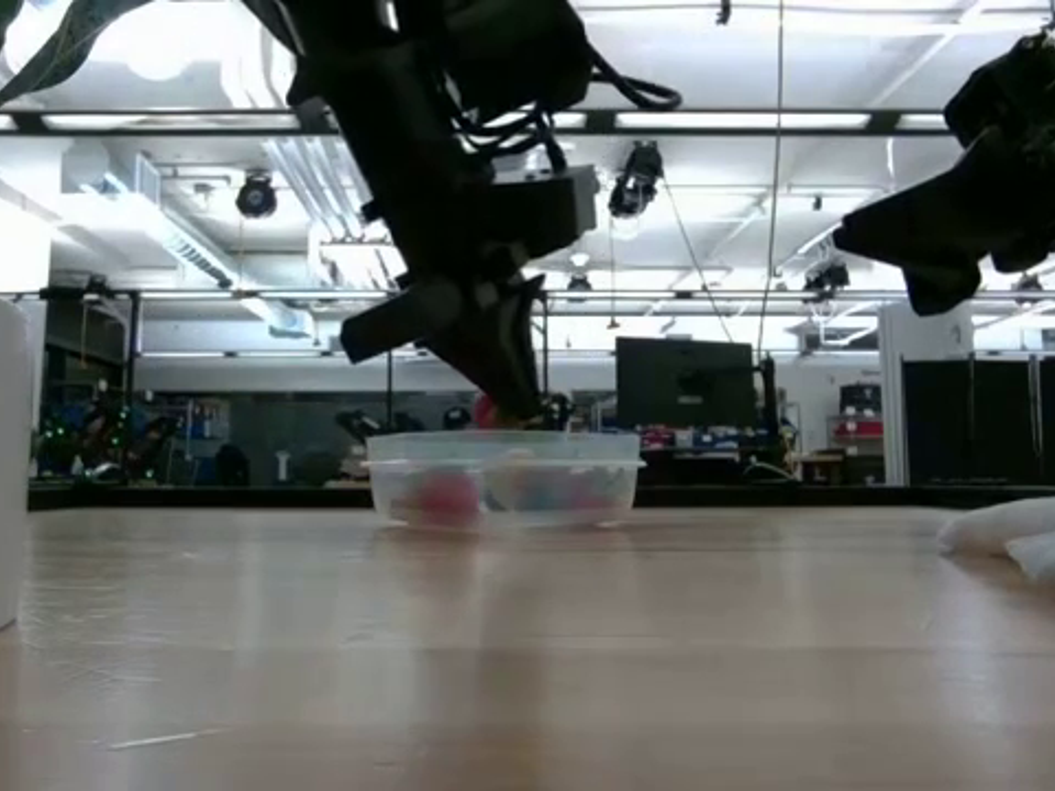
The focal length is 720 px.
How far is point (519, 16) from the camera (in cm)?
35.8
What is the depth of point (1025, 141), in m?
0.375
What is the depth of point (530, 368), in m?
0.415
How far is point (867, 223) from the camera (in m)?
0.383
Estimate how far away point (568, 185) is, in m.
0.338
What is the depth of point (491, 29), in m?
0.357
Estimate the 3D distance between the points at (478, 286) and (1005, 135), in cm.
30.4
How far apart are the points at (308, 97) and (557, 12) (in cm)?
13.2
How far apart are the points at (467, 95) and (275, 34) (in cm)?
12.5
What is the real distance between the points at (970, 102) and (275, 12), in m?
0.388
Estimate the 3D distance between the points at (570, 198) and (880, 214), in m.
0.175
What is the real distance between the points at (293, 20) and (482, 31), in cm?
10.0
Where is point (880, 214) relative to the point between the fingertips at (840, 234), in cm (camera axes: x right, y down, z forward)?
1.3, -0.7, -1.5
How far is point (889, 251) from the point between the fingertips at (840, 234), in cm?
3.0
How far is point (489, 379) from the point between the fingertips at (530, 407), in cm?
3.1
